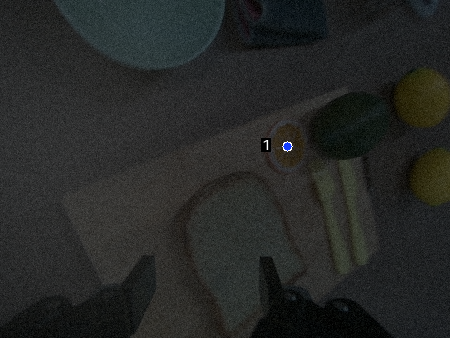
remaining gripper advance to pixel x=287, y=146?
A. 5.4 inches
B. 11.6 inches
A.
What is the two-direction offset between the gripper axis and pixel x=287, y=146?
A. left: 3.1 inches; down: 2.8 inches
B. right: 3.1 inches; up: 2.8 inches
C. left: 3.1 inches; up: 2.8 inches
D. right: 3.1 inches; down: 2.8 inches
B.
